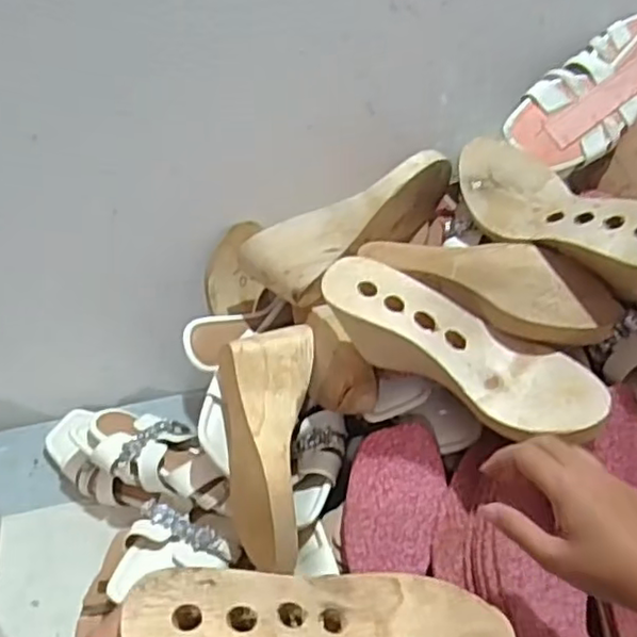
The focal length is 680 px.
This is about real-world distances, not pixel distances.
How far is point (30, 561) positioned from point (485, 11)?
2.322 feet

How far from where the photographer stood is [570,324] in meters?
0.523

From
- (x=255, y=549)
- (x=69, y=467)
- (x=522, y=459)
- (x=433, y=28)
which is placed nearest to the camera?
(x=522, y=459)

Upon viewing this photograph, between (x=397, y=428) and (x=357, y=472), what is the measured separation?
0.170ft

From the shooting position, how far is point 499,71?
0.695 metres

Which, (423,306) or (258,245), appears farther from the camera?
(258,245)

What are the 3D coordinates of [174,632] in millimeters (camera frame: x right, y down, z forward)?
(-81, 177, 381)

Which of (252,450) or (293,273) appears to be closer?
(252,450)

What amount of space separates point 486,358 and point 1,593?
50.3 cm

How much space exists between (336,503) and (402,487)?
6.5 cm

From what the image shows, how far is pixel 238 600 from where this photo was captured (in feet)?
1.321

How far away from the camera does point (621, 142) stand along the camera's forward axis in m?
0.660

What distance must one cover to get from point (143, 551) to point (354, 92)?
488mm

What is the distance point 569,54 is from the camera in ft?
2.241

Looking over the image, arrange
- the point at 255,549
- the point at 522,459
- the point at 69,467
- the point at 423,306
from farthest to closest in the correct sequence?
1. the point at 69,467
2. the point at 255,549
3. the point at 423,306
4. the point at 522,459

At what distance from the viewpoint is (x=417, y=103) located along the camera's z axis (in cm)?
69.7

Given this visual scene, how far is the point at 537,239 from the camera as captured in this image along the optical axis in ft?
1.869

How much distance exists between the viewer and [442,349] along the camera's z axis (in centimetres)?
53.2

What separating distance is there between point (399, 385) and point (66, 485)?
0.387 metres

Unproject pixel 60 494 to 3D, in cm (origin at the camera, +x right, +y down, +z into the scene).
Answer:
(-27.9, 19.0, 73.1)

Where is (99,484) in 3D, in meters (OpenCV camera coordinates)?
(-0.231, 0.174, 0.713)

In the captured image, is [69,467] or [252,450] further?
[69,467]

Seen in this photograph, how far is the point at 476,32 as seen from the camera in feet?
2.225
